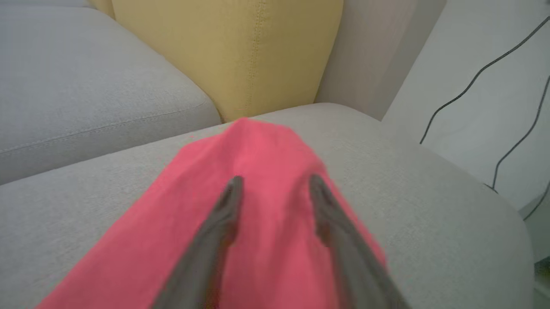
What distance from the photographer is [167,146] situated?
1.009 ft

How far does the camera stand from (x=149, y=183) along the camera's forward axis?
239 millimetres

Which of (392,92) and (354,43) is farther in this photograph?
(392,92)

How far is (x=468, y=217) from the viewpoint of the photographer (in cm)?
32.5

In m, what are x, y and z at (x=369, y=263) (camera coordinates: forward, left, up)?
(0.063, -0.029, -0.030)

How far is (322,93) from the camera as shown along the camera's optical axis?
68.9cm

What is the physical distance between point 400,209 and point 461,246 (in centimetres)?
9.1

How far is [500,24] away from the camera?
0.517 metres

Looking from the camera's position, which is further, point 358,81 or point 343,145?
point 358,81

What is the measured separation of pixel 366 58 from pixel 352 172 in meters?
0.402

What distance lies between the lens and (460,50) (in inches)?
23.43

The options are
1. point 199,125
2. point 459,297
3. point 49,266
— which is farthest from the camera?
point 199,125

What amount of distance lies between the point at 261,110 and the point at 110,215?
42.0 cm

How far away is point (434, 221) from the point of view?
0.301 m

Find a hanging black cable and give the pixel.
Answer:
(473, 81)

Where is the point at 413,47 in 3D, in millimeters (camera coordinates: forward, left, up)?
(607, -411, 346)

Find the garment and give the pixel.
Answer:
(266, 146)

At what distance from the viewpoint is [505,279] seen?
250mm

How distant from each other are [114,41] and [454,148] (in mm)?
1159
